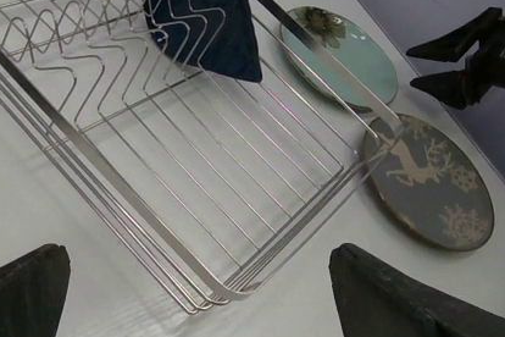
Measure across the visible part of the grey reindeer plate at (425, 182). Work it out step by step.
Physical size ≈ 20.8 cm
Edge pixels: (371, 126), (485, 240)
Apparent size = √((485 − 371)² + (240 − 126)²) = 161 px
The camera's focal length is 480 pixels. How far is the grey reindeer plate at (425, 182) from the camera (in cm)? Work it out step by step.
Distance = focal length × physical size ÷ apparent size = 480 × 20.8 ÷ 161 = 62.0 cm
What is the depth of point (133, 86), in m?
0.532
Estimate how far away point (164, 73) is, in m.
0.562
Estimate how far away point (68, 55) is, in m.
0.516
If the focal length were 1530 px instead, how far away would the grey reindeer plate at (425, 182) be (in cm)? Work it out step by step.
Distance = focal length × physical size ÷ apparent size = 1530 × 20.8 ÷ 161 = 197.7 cm
